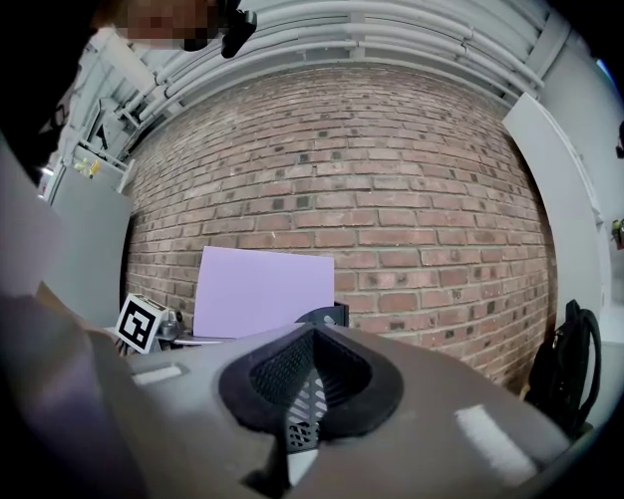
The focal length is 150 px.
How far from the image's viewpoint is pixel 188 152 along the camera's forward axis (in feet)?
2.058

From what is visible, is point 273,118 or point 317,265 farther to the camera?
point 273,118

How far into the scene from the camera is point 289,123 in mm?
531

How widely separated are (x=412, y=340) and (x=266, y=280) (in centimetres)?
41.2

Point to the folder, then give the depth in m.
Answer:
(262, 291), 0.239 m

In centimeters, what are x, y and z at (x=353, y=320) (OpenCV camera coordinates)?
(10.9, 18.7, 36.8)

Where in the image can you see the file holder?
(329, 316)

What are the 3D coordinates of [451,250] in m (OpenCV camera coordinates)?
(0.416, 0.003, 0.355)

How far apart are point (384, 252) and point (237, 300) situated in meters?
0.364

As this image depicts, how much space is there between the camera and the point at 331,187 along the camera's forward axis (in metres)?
0.444

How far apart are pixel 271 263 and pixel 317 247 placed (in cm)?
18.4

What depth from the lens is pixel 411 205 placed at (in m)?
0.396

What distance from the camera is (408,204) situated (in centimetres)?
39.9

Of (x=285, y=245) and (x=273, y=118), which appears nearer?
(x=285, y=245)

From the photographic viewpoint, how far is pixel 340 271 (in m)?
0.397

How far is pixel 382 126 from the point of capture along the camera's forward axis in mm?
463

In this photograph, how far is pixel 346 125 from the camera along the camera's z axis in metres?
0.484

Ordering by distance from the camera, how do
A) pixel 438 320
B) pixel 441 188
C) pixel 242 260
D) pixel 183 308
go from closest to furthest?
pixel 242 260 → pixel 438 320 → pixel 441 188 → pixel 183 308

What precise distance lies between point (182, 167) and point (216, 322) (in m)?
0.878
